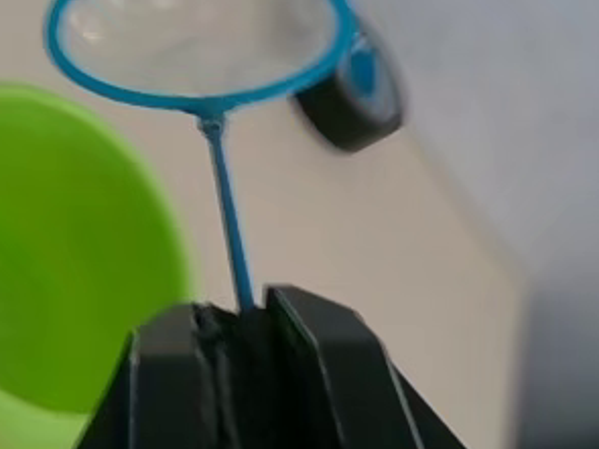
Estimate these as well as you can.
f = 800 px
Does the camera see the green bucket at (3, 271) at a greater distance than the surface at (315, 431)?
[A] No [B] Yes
[B] Yes

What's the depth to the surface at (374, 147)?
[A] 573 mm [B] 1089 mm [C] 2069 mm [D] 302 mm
[A] 573 mm

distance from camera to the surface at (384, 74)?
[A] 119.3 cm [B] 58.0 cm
[B] 58.0 cm

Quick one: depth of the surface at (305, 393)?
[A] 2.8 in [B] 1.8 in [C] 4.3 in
[A] 2.8 in

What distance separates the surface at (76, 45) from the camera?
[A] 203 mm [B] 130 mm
[A] 203 mm

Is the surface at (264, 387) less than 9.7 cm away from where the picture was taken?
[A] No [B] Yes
[B] Yes

